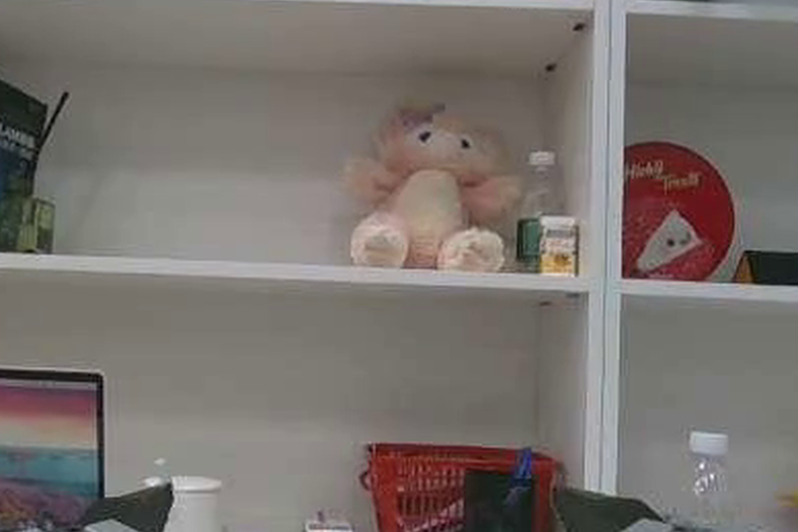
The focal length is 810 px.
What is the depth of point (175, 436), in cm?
119.0
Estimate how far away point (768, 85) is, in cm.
118.2
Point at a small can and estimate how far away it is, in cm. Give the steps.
Position in the image: (561, 237)
Opposite edges: (559, 216), (559, 276)
Span in pixels = 276 - 216 = 60 px
Physical span: about 7.5 cm
Distance from the camera = focal length * physical span / span in pixels = 810 * 7.5 / 60 = 101.2 cm
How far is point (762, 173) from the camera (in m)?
1.204
